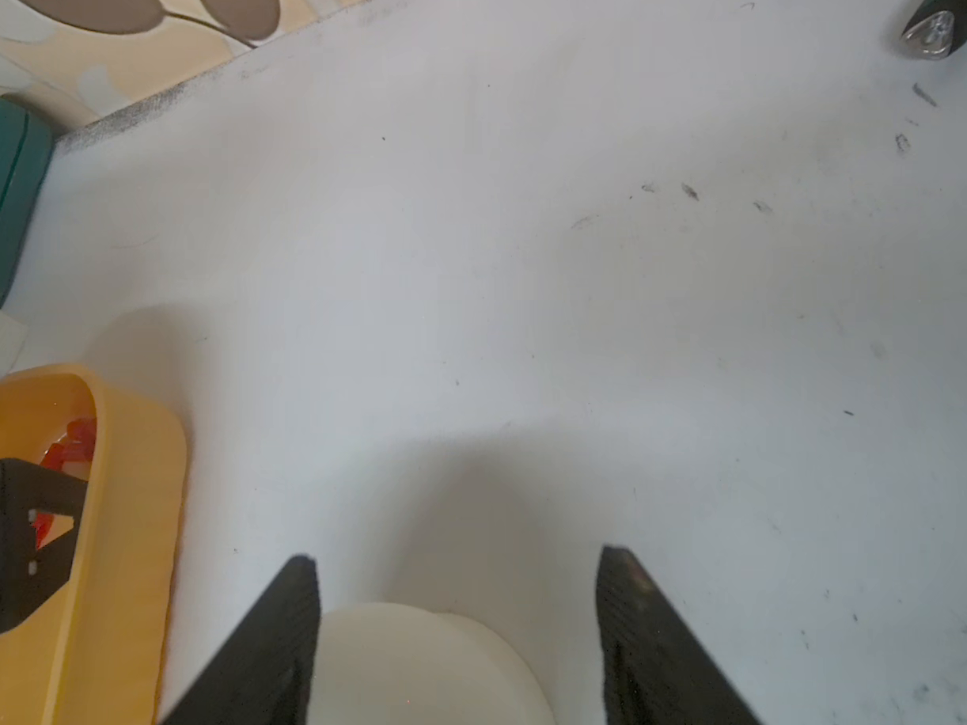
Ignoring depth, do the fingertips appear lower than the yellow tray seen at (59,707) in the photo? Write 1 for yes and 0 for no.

0

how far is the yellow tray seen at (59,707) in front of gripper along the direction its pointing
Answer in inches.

2.4 inches

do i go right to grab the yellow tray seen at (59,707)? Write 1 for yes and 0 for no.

0

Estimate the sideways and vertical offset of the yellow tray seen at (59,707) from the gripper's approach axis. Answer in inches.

6.5 inches to the left, 6.3 inches down

